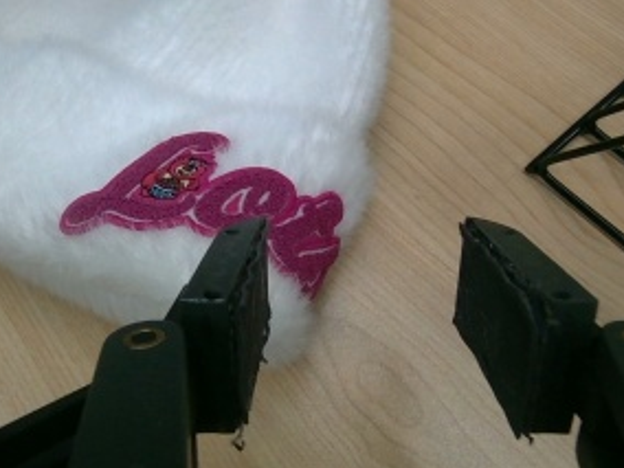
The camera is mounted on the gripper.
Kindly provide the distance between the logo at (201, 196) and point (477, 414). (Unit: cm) Looks like 11 centimetres.
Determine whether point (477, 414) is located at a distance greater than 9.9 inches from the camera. Nope.
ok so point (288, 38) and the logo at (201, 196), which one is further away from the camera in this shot Point (288, 38) is further.
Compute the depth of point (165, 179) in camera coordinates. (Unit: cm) Approximately 14 centimetres.
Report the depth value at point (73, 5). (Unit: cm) Roughly 21 centimetres from the viewpoint.
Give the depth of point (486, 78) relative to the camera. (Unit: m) 0.20 metres.
